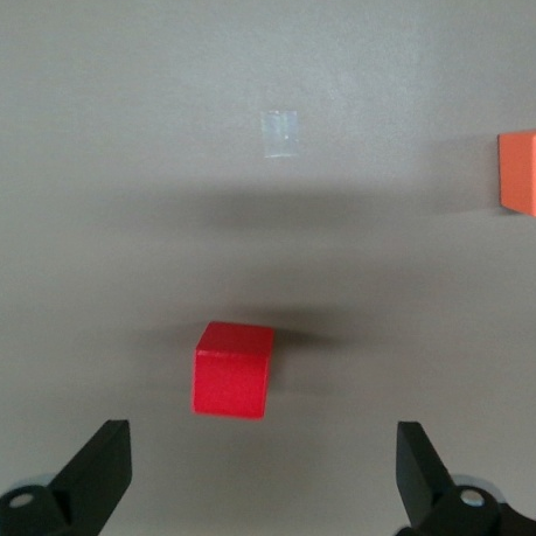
Prompt: With the gripper opened to 30 mm, will the small matte deep red cube fit between the fingers? Return a boolean.
Response: false

Prompt: Give the depth of the small matte deep red cube relative to the camera. Tell me briefly.
Response: Around 297 mm.

